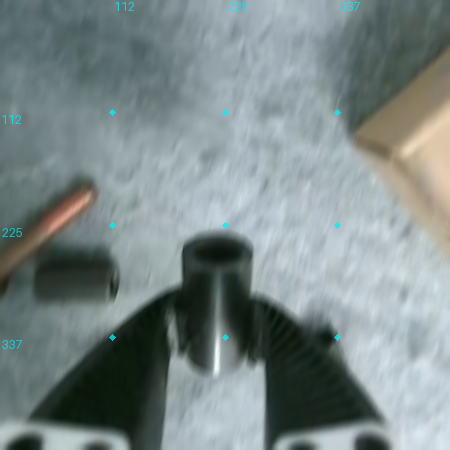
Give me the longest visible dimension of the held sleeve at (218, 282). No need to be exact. Approximately 39 millimetres.
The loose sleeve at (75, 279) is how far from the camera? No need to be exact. Approximately 189 millimetres.
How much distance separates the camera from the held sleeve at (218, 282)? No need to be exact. Approximately 106 millimetres.
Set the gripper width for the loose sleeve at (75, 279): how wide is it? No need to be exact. Approximately 21 millimetres.
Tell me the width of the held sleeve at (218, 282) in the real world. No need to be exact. Approximately 23 millimetres.
